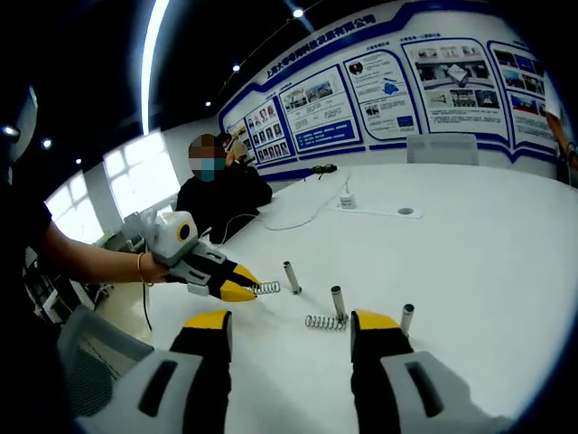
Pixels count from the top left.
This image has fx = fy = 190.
Please compare the person at (216, 194) and point (340, 360) and say which is nearer to the camera. point (340, 360)
Please compare point (328, 134) and point (311, 207) and say which is nearer to the camera. point (311, 207)
Please compare point (226, 124) and point (165, 316) and say which is nearer to the camera. point (165, 316)
Please compare point (160, 165) and point (356, 103) and say which is nearer to the camera. point (356, 103)
Report the point-to-point distance between point (165, 316) and the person at (216, 194). (Unit: m) No need to be exact. Just the number. 0.5
